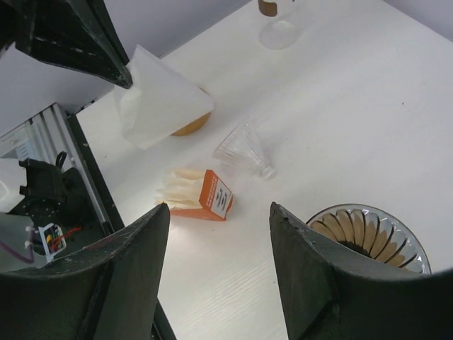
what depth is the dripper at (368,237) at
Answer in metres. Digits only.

0.271

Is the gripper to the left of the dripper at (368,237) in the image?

yes

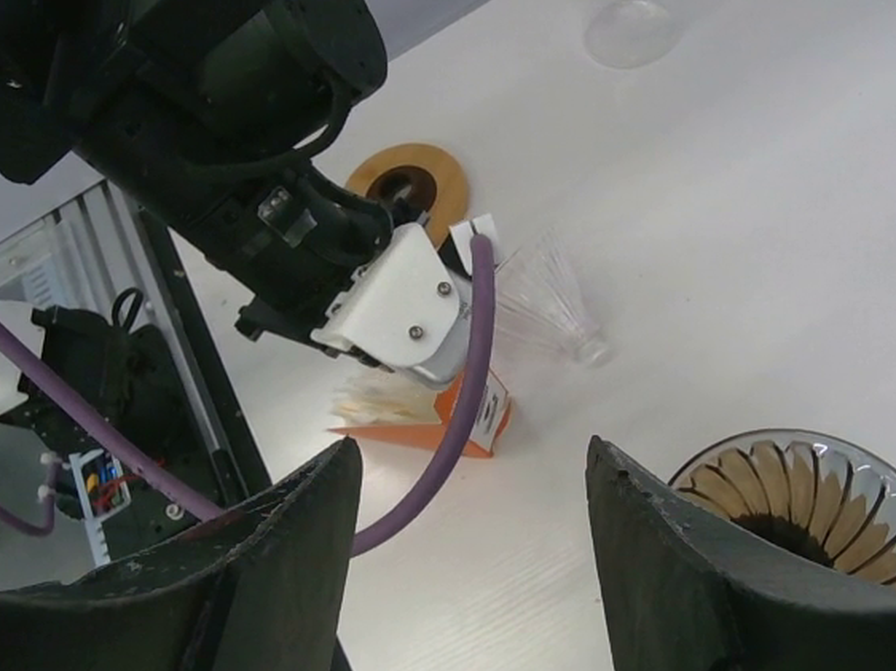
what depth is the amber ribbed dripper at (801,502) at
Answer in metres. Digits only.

0.273

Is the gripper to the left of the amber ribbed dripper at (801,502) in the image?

yes

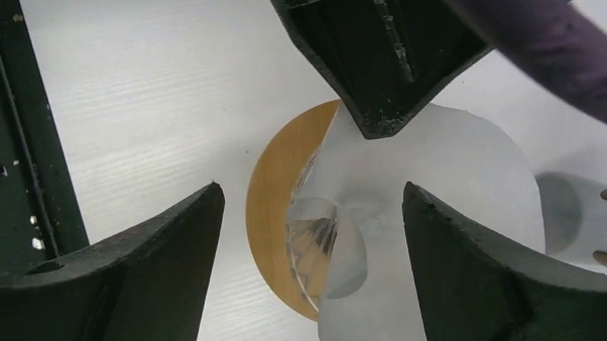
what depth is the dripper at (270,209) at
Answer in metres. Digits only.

0.195

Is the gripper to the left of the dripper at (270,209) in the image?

no

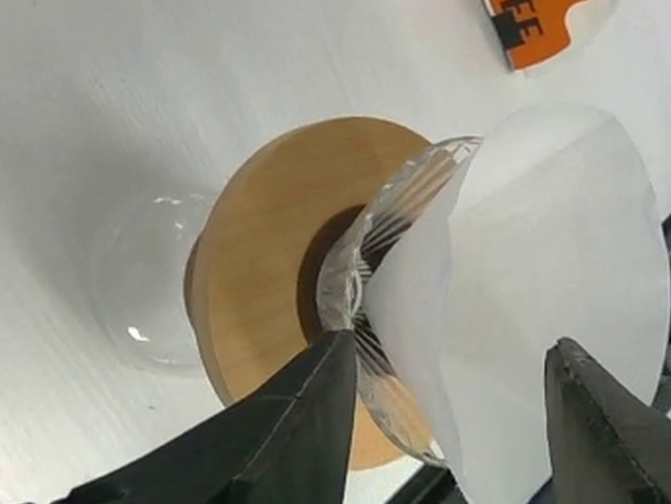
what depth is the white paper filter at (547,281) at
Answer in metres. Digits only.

0.192

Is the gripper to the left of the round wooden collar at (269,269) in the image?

no

